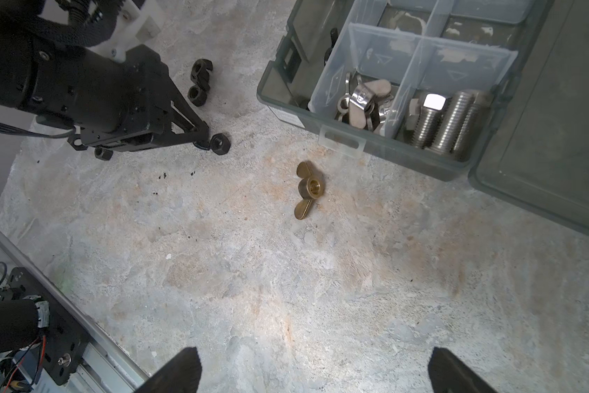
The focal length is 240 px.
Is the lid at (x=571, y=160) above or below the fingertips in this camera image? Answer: above
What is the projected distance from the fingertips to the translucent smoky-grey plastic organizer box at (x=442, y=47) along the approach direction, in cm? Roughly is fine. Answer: 15 cm
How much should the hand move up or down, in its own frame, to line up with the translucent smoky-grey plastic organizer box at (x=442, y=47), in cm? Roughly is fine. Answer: up by 12 cm
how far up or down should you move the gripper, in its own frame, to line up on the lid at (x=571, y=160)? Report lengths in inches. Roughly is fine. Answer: up by 2 in
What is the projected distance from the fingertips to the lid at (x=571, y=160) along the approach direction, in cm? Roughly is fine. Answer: 13 cm
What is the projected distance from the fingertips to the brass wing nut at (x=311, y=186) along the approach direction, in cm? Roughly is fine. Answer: 17 cm
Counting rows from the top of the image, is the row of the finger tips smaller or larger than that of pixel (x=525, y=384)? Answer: smaller
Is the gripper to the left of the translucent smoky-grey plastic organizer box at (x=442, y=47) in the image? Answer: yes
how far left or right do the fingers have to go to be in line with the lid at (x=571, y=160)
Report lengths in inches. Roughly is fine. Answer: right by 8 in
